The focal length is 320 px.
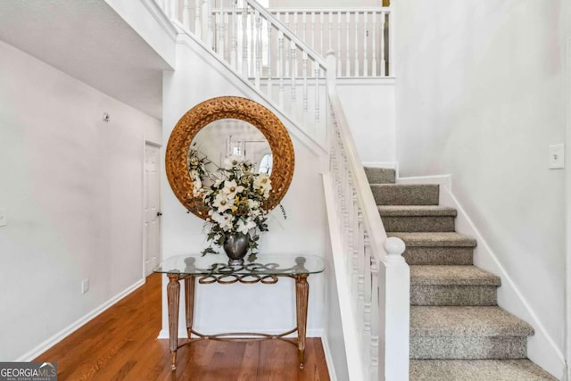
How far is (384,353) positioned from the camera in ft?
3.82

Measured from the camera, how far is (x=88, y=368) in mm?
2223

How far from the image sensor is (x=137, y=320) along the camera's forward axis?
3.03m

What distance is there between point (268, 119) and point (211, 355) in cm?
192

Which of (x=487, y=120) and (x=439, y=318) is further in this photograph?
(x=487, y=120)

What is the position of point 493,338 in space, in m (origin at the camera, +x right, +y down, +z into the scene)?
(1.10, 0.78, 1.69)

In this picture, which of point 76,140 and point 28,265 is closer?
point 28,265

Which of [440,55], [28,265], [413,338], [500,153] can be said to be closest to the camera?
[413,338]

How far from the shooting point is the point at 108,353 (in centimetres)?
243

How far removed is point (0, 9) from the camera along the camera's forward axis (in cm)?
174

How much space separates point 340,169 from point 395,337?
1158mm

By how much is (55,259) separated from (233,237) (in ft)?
5.14

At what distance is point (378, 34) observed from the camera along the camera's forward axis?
4203mm

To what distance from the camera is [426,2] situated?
3068 millimetres

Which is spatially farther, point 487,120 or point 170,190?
point 170,190

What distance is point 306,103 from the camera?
274cm

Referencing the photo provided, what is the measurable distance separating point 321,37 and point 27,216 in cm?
348

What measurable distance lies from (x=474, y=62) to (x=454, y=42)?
388 mm

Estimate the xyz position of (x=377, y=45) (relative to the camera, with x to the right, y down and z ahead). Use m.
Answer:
(1.24, -1.96, 4.29)

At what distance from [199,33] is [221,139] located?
35.6 inches

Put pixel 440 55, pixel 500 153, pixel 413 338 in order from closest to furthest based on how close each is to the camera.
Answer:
pixel 413 338
pixel 500 153
pixel 440 55

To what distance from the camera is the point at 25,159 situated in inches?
92.6

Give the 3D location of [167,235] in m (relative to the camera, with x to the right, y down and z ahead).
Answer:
(-1.01, 0.38, 2.72)
